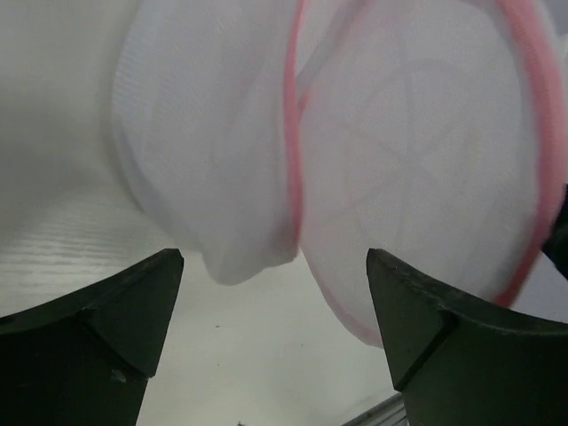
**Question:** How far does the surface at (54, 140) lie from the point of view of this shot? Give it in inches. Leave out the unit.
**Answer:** 6.0

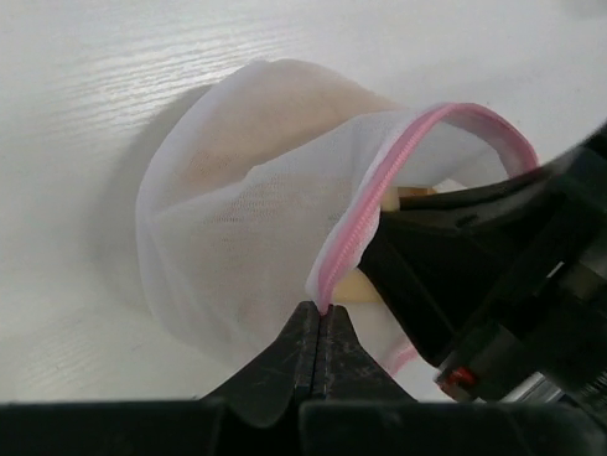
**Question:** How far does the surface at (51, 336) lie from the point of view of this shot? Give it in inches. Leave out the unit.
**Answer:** 8.7

